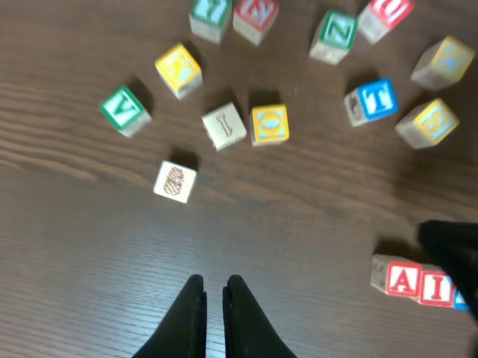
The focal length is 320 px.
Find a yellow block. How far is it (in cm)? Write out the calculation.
Position in the image: (436, 120)
Edges: (423, 133), (449, 110)
Span in the image = sqrt((449 - 423)^2 + (133 - 110)^2) = 35 px
True span: about 3.1 cm
Distance = focal length * true span / span in the image = 320 * 3.1 / 35 = 28.3 cm
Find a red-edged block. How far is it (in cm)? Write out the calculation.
Position in the image: (403, 271)
Edges: (402, 296), (405, 263)
Span in the image = sqrt((405 - 402)^2 + (296 - 263)^2) = 33 px
True span: about 2.9 cm
Distance = focal length * true span / span in the image = 320 * 2.9 / 33 = 28.1 cm
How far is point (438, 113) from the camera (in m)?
0.282
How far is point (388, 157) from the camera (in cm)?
31.2
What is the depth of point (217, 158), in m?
0.312
